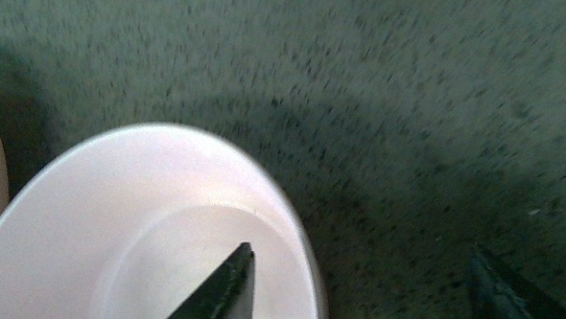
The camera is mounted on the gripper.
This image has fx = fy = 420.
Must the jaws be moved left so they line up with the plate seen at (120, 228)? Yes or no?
Yes
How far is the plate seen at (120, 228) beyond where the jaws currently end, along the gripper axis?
45 millimeters
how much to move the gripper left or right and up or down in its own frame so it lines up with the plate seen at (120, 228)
Left by 84 millimeters / down by 30 millimeters
